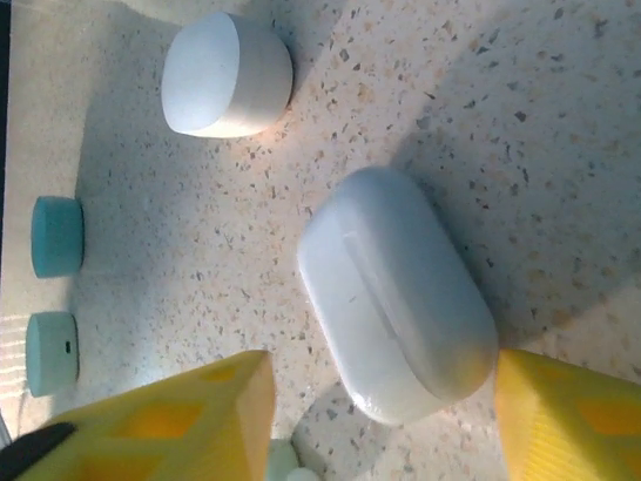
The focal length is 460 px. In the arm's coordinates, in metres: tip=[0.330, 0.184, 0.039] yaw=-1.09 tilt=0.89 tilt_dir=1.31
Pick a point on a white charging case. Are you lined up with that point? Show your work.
White charging case: pixel (398, 293)
Spot straight below the gripper: (403, 368)
Error right in the picture ≈ -0.001 m
Error up in the picture ≈ 0.015 m
Picture right, in the arm's axes = (cos(yaw), sin(yaw)) = (cos(-1.09), sin(-1.09)) = (0.462, -0.887)
Picture up, in the arm's axes = (-sin(yaw), cos(yaw)) = (0.887, 0.462)
Move = error right · picture right + error up · picture up = -0.001 · (0.462, -0.887) + 0.015 · (0.887, 0.462) = (0.013, 0.008) m
Target = tip + move = (0.330, 0.184) + (0.013, 0.008) = (0.343, 0.192) m
Length of the move = √(0.013² + 0.008²) = 0.015 m
Lined up (within 0.02 m)? 0.015 < 0.02, so yes
